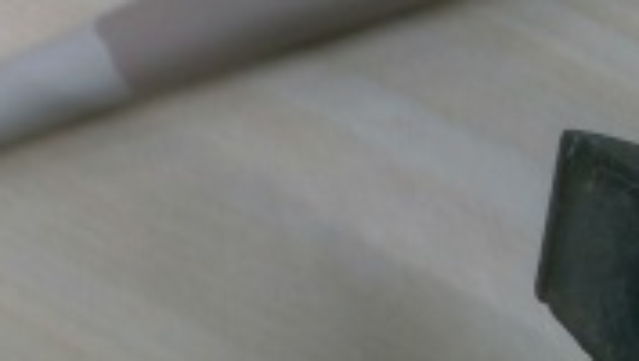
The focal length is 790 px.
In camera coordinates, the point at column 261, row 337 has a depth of 0.139 m.
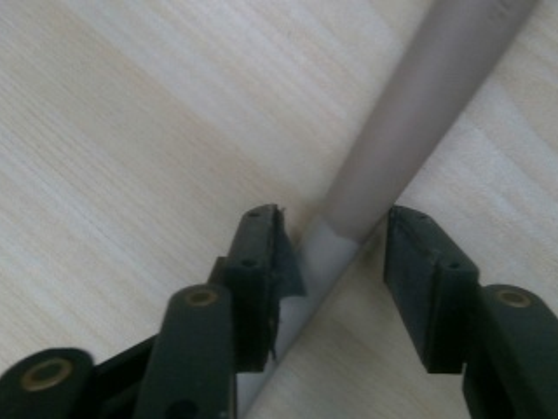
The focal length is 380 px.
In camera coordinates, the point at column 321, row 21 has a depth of 0.112 m.
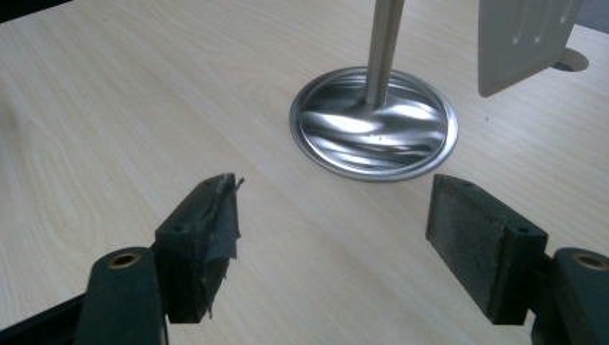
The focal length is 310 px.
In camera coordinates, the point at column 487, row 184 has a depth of 0.234 m.
